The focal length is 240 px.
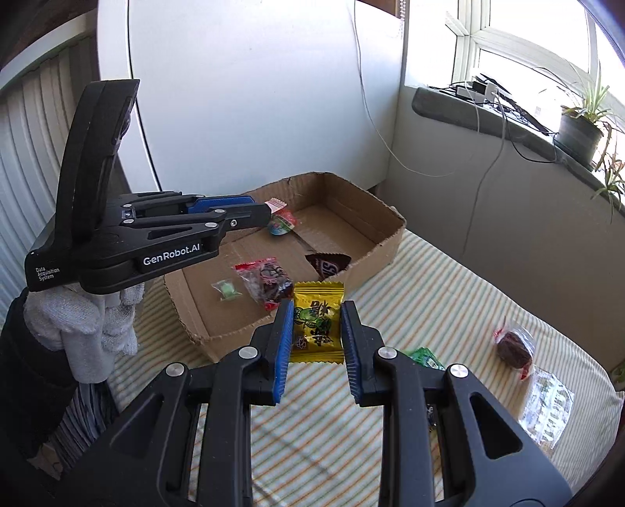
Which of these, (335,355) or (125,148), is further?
(125,148)

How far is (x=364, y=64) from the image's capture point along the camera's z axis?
0.398 m

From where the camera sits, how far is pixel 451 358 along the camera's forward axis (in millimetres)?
202

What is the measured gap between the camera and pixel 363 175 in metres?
0.626

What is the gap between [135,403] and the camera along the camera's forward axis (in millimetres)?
44

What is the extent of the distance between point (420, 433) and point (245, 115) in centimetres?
38.4

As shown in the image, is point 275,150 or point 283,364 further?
point 275,150

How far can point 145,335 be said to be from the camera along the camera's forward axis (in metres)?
0.209

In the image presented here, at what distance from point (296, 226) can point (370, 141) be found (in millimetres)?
371

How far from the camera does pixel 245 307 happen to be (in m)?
0.244

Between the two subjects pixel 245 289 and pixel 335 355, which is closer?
pixel 335 355

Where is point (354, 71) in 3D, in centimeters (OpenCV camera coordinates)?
(8.4, -36.0, 39.6)

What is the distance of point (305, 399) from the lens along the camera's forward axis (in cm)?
17.9

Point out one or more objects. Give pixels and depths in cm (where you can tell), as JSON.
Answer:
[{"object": "yellow candy", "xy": [318, 320], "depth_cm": 11.2}, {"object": "clear packet", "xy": [546, 405]}, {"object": "striped cloth", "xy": [313, 429], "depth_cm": 15.8}]

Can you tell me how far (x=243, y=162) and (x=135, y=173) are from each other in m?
0.174

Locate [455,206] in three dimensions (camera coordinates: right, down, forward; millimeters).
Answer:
(386, -107, 568)

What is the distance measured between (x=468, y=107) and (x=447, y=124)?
0.078m

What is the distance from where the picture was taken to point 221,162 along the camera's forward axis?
0.330 meters
